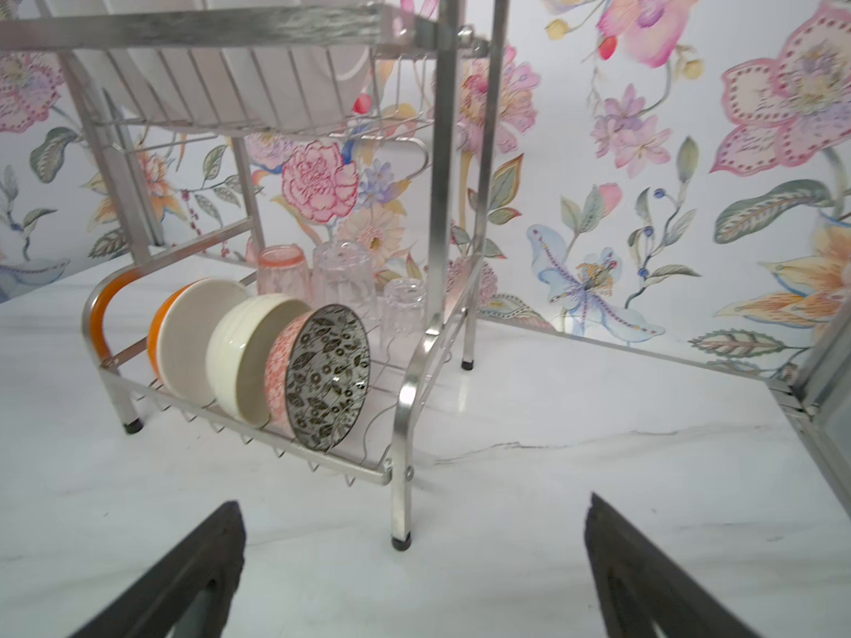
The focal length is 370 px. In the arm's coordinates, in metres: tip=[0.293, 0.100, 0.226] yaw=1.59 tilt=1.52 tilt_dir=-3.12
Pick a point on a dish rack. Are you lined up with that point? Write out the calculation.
Dish rack: pixel (404, 37)
Going straight down, the gripper lands: below the image
Error right in the image ≈ -0.004 m
Error up in the image ≈ 0.128 m
Image right, in the arm's axes = (cos(yaw), sin(yaw)) = (cos(1.59), sin(1.59)) = (-0.019, 1.000)
Image up, in the arm's axes = (-sin(yaw), cos(yaw)) = (-1.000, -0.019)
Move = error right * image right + error up * image up = -0.004 * (-0.019, 1.000) + 0.128 * (-1.000, -0.019) = (-0.128, -0.006) m
New position = tip + move = (0.293, 0.100) + (-0.128, -0.006) = (0.165, 0.094) m
Length of the move = sqrt((-0.128)^2 + (-0.006)^2) = 0.128 m
Lined up (within 0.02 m)? 0.128 >= 0.02, so no
